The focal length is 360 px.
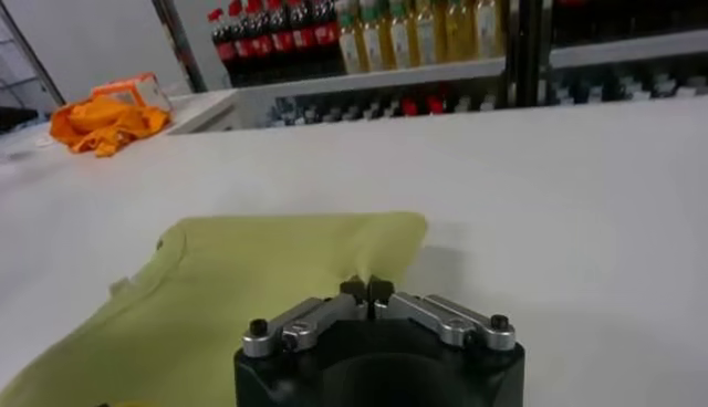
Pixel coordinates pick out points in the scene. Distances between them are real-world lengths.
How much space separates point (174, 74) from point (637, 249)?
7.221ft

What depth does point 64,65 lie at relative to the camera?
7.132ft

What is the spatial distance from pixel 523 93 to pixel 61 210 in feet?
2.96

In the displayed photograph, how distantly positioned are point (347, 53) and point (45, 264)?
0.85 meters

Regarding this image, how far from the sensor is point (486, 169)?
369mm

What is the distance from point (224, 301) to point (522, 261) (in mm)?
222

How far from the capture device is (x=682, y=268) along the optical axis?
229 millimetres

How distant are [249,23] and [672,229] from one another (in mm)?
1117

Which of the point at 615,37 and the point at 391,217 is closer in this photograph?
the point at 391,217

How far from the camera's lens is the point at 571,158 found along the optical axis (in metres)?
0.35

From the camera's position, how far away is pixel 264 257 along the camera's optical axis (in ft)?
0.98

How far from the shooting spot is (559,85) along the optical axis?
3.362 ft

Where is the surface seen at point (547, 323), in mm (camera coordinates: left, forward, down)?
(-114, 218, 72)

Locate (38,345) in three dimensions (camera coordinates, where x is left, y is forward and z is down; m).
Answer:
(0.258, 0.290, 0.113)

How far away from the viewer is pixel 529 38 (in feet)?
2.50

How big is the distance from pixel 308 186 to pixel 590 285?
0.29 meters

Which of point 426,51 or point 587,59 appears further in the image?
point 426,51

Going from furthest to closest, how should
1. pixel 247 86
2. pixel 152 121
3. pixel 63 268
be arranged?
pixel 247 86, pixel 152 121, pixel 63 268

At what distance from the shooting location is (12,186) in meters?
0.65

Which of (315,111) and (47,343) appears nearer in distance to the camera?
(47,343)

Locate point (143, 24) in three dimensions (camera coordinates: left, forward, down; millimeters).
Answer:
(1099, 1836, -921)

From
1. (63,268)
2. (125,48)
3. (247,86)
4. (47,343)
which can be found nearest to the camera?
(47,343)

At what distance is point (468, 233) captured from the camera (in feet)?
0.97
